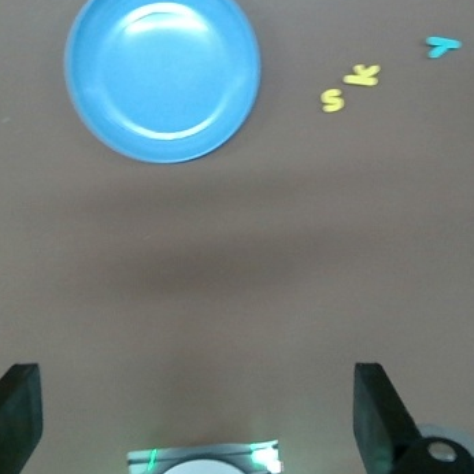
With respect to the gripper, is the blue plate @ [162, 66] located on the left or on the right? left
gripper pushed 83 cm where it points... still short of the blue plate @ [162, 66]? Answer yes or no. no
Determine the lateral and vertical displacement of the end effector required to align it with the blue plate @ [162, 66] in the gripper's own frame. 6.6 cm to the left, then 14.1 cm up
